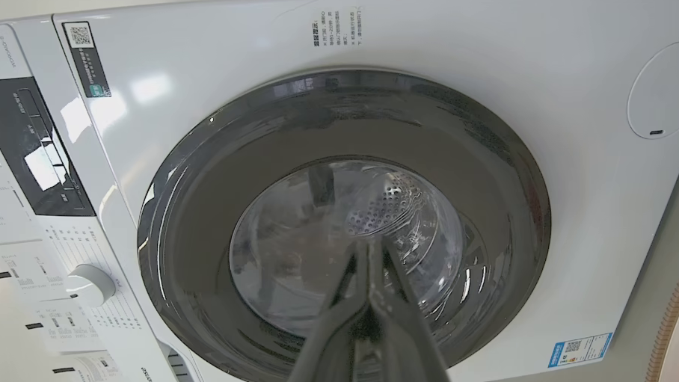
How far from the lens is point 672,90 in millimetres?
344

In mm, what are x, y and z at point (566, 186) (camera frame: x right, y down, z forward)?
(261, -5, 398)

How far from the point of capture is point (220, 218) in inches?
15.16

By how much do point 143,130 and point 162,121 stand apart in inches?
0.91

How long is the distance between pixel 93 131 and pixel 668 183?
64.1 cm

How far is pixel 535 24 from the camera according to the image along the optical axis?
315mm

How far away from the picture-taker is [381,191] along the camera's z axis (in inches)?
17.13

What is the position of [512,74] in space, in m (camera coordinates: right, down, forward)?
(0.166, -0.112, 0.336)

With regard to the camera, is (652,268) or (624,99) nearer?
(624,99)

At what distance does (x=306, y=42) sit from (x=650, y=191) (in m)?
0.43

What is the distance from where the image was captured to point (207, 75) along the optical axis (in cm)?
34.5

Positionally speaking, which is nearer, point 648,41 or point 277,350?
point 648,41

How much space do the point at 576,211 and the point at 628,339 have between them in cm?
28.4

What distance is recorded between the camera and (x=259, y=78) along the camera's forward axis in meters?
0.34

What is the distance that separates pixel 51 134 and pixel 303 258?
0.30 m

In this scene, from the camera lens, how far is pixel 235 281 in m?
0.45

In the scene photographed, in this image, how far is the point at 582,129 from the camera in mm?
364

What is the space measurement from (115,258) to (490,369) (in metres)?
0.58

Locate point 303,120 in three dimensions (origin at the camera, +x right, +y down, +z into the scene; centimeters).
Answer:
(-3.1, -6.2, 32.6)

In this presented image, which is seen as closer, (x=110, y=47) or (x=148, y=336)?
(x=110, y=47)

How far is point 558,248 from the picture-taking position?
44.5cm
